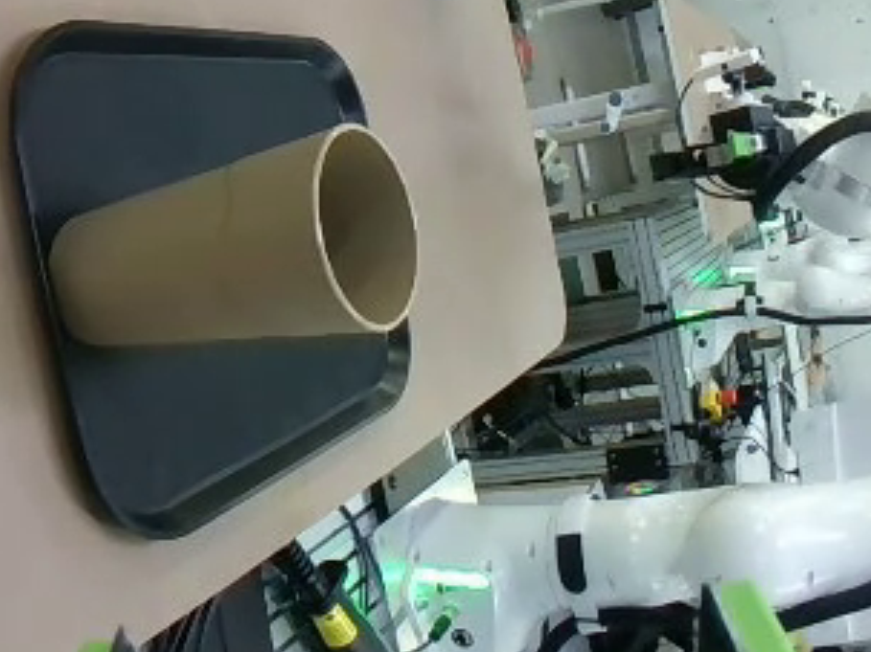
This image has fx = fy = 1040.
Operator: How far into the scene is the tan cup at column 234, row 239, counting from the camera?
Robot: Around 41.0 centimeters.
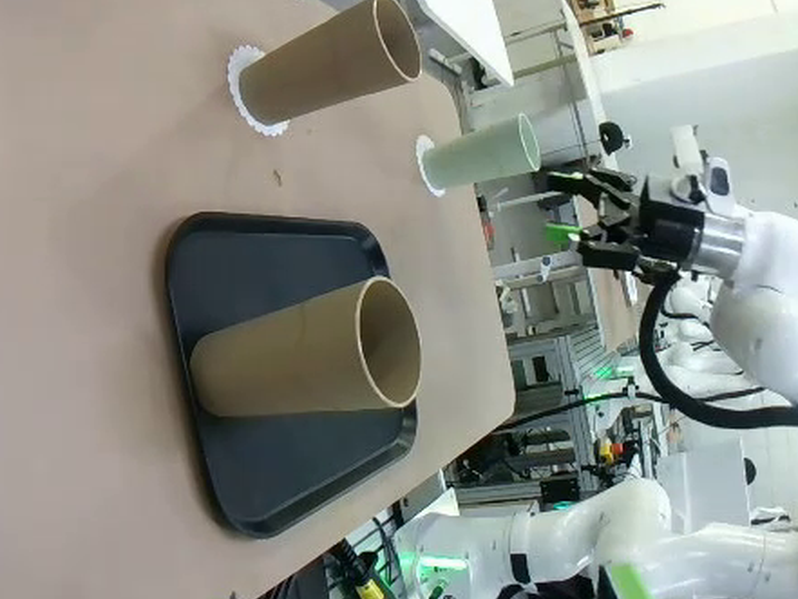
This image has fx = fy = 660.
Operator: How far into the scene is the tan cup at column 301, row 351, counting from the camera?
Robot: Around 41.3 centimeters.
